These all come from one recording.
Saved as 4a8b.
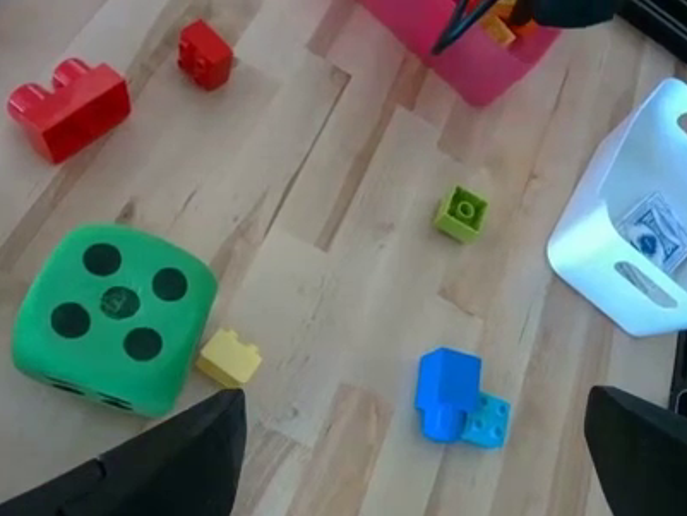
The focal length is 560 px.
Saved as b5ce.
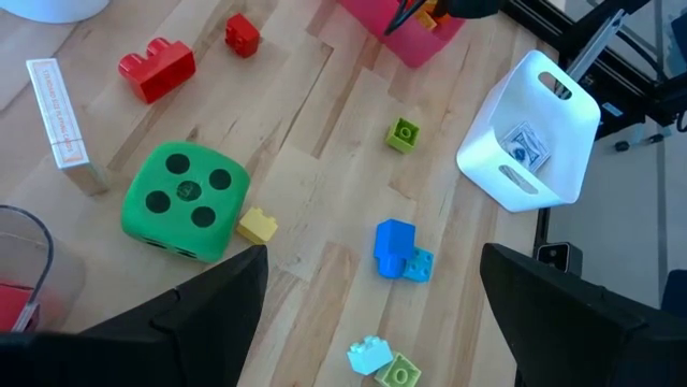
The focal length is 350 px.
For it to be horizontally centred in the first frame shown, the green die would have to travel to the right.
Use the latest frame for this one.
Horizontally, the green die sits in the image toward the left.
